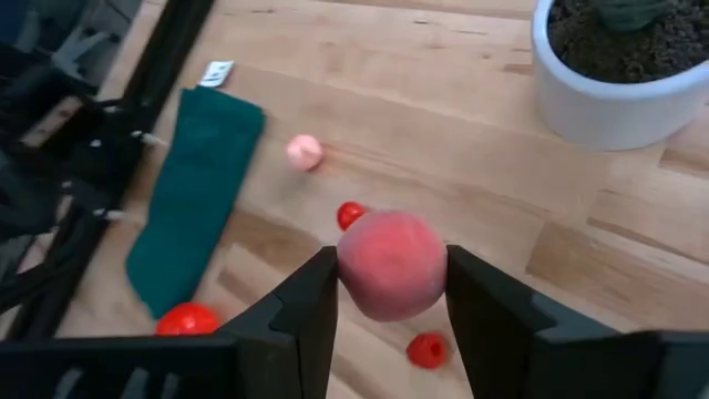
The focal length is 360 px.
Operator: the depth at pixel (161, 206)? Reply in plain English.
Robot: It's 406 millimeters away.
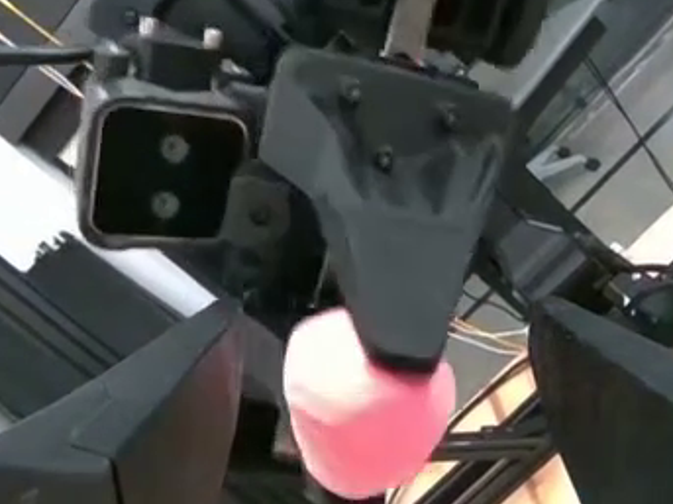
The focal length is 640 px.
Operator: the depth at pixel (442, 277)? Reply in plain English.
Robot: It's 110 millimeters away.
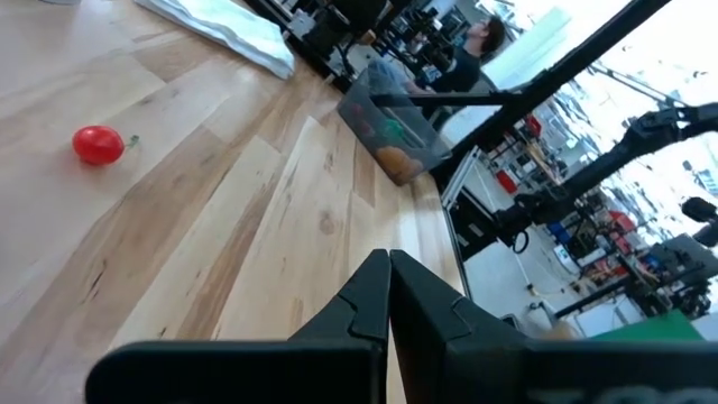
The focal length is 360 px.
Operator: the depth at pixel (595, 75)? Reply in plain English.
Robot: It's 4229 millimeters away.
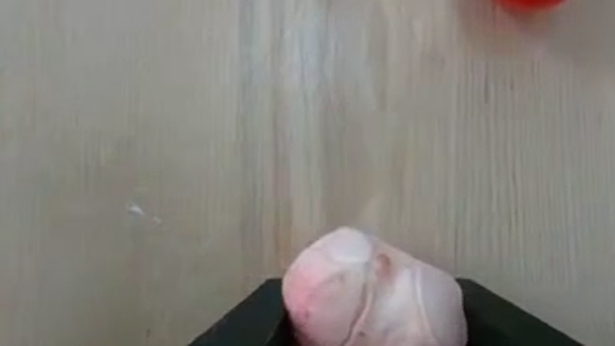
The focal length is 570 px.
Operator: the depth at pixel (365, 82)? Reply in plain English.
Robot: It's 122 millimeters away.
